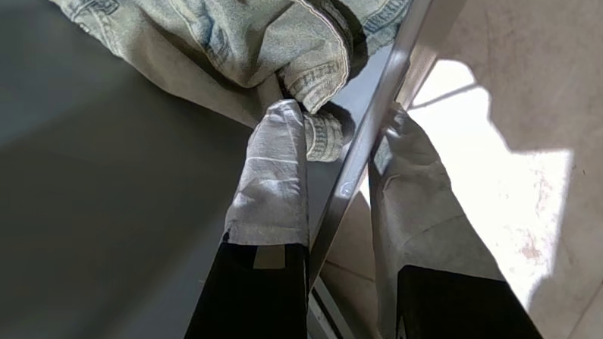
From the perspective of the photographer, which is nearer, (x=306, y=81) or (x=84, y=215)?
(x=84, y=215)

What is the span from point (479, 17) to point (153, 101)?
0.345 m

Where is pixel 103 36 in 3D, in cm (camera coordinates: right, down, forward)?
(-15.1, -10.1, 36.1)

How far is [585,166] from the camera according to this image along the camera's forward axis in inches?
20.48

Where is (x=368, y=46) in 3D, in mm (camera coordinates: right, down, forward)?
(40, -75, 293)

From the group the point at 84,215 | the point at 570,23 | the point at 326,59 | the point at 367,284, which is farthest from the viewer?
the point at 367,284

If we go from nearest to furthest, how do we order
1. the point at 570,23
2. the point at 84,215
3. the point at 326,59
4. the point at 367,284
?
1. the point at 84,215
2. the point at 326,59
3. the point at 570,23
4. the point at 367,284

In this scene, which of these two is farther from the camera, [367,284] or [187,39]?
[367,284]

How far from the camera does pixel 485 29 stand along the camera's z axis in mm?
499

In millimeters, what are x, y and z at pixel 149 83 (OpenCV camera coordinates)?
(-112, -62, 350)

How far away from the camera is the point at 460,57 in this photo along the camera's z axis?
1.686 feet

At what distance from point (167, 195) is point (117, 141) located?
54mm

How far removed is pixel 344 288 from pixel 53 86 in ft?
1.420

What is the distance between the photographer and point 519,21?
48.6 centimetres

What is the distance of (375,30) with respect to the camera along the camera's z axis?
28.8 centimetres

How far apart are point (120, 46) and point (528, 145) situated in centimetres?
42.0

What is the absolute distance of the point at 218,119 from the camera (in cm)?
34.3

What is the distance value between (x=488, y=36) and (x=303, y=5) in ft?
0.956

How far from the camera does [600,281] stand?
556mm

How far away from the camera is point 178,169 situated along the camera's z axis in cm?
28.9

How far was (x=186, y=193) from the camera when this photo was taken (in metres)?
0.274

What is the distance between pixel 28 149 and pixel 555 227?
1.710 ft

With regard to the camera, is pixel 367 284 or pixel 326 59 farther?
pixel 367 284
